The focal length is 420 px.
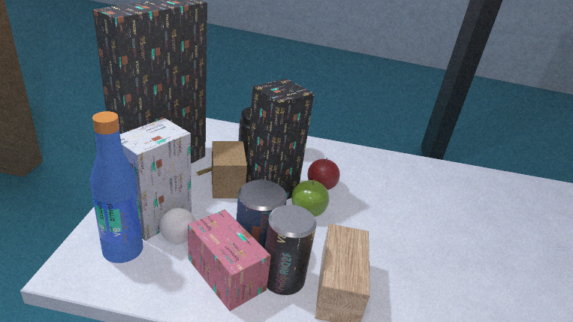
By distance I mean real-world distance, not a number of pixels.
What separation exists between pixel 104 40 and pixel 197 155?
309 mm

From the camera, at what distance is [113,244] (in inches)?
23.90

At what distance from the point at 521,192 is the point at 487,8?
1.187 meters

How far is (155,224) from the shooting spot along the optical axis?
0.673 metres

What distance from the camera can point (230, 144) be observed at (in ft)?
2.637

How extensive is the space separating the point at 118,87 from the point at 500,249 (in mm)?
706

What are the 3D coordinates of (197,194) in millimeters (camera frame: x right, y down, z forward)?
(-168, 62, 787)

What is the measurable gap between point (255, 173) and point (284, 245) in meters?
0.237

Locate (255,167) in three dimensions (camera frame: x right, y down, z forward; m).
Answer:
(-0.057, 0.012, 0.765)

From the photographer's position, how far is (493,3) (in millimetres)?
1791

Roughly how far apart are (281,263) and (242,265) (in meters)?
0.055

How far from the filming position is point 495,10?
5.915ft

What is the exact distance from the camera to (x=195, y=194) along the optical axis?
0.784m

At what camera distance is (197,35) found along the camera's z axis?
0.736 m

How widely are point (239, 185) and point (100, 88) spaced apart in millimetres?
2165

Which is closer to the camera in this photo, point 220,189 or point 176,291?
point 176,291

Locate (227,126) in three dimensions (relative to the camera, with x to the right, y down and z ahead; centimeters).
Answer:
(-14.4, -8.3, 101.4)

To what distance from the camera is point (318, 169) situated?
810 millimetres

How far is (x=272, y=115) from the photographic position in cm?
68.3
